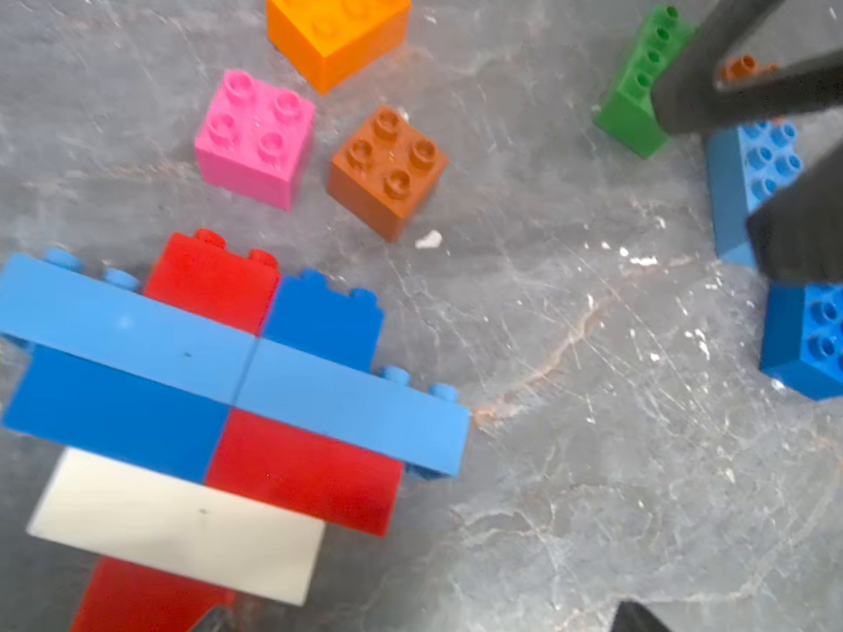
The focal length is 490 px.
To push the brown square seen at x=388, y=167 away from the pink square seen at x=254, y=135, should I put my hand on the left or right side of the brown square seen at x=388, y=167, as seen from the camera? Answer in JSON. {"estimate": "left"}
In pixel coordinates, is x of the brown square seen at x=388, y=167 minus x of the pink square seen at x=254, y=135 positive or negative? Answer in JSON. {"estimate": "positive"}
